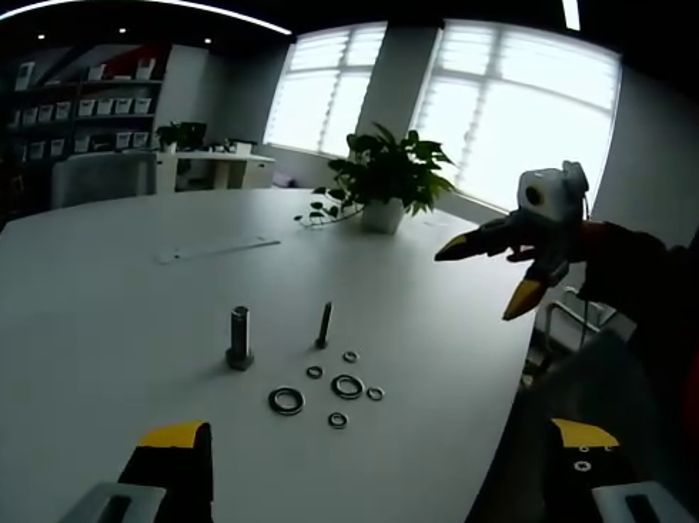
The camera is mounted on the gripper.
(1) Quick one: depth of the spot at (x=367, y=458) in meters?
Solution: 0.23 m
(2) In this photo, does the spot at (x=548, y=87) lie less than 4 m from the point the shot was taken from? True or false?
Solution: true
(3) What's the distance to the spot at (x=420, y=231) from the camera position in meters?
Solution: 1.28 m
(4) Which is the closer of the two, the spot at (x=340, y=428) or the spot at (x=549, y=103)?
Solution: the spot at (x=340, y=428)
(5) From the camera, how far is the spot at (x=475, y=345) in meters?
Solution: 0.48 m
(6) what is distance of the spot at (x=444, y=131) to the camera
(Unit: meters)
Solution: 2.60 m
(7) Based on this photo, what's the distance between the spot at (x=548, y=87) and the spot at (x=444, y=131) in meters?
Solution: 1.12 m
(8) Measure the spot at (x=367, y=458) to the spot at (x=549, y=103), straight line. (Unit: meters)
Solution: 2.87 m
